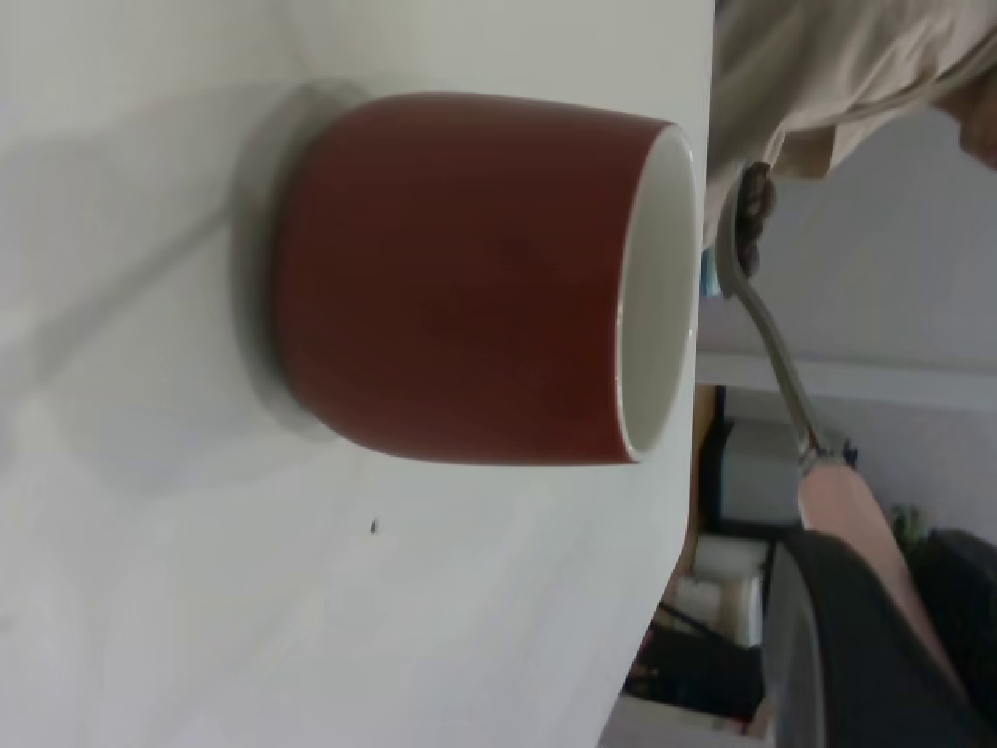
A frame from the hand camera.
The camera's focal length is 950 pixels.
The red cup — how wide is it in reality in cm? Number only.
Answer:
11.4
